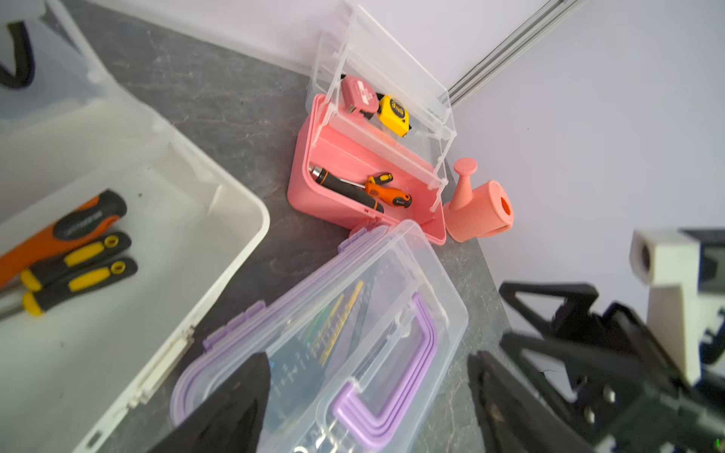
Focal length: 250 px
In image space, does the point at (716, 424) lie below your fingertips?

yes

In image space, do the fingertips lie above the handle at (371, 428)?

yes

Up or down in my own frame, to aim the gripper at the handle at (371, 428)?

down

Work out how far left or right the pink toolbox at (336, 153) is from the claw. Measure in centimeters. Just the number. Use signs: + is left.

4.8

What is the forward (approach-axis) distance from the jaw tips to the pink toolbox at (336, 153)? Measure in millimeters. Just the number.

382

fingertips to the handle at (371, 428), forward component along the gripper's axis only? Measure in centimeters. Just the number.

3.9

